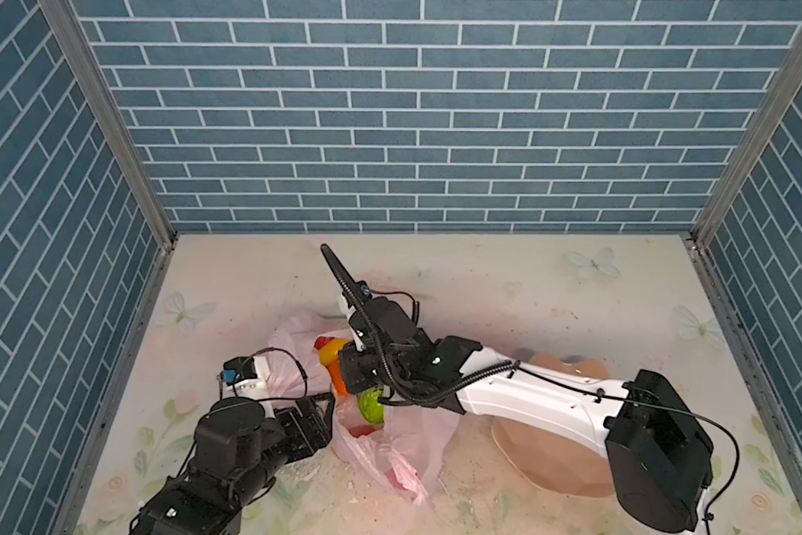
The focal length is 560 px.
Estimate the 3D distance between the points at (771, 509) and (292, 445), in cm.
74.0
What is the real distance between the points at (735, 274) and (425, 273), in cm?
64.3
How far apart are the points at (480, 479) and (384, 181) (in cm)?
61.1
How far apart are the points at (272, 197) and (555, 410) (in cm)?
83.8
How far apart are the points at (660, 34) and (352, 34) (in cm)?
50.7
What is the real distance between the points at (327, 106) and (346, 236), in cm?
31.6
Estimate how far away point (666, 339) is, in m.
1.072
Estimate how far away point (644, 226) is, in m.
1.270
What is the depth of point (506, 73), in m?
0.986
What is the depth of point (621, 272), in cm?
118.1
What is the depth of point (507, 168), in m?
1.134
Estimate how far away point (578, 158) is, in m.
1.121
